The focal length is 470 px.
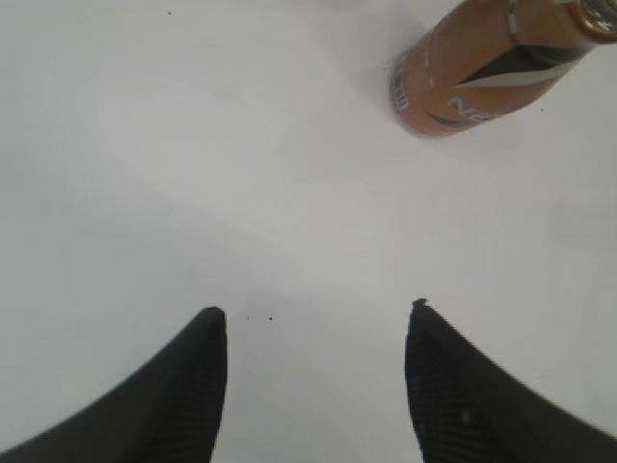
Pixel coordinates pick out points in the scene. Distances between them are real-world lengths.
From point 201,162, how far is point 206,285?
0.068 meters

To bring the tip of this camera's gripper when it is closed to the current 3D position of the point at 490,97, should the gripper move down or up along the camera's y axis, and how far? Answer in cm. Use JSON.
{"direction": "up", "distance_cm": 8.3}

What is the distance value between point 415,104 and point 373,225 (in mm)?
73

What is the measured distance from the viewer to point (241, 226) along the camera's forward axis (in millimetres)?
264

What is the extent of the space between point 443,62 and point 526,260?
151 millimetres

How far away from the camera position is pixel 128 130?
0.253 metres

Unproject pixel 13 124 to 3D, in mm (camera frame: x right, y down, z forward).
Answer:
(-150, -46, 242)

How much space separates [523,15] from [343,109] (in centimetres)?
11.8

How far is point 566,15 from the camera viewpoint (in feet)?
0.519

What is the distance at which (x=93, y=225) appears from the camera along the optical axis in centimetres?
24.9

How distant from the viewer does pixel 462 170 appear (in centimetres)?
29.1

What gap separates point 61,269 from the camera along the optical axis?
0.807 feet

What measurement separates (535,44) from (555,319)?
19.7 centimetres

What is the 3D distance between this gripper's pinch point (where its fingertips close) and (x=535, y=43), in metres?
0.135

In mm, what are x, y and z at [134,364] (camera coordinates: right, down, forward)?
(-92, 78, 253)

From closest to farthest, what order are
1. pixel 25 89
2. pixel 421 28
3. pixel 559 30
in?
pixel 559 30
pixel 25 89
pixel 421 28

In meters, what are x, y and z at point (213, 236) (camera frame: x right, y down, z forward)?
(-0.052, 0.011, 0.261)

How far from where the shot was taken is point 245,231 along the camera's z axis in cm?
26.5

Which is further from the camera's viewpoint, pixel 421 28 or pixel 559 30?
pixel 421 28

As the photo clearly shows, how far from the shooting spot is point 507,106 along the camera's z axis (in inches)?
8.21

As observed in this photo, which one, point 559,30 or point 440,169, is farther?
point 440,169

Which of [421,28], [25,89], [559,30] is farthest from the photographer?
[421,28]

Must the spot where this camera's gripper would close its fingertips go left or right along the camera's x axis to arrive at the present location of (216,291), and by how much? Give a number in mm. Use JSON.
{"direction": "left", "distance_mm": 53}

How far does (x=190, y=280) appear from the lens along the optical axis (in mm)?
259

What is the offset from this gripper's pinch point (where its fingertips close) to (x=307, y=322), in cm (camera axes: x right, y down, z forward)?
(-0.3, 2.9, 15.1)

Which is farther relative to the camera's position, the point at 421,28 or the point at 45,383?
the point at 421,28

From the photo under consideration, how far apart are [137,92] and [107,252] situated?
0.086 metres
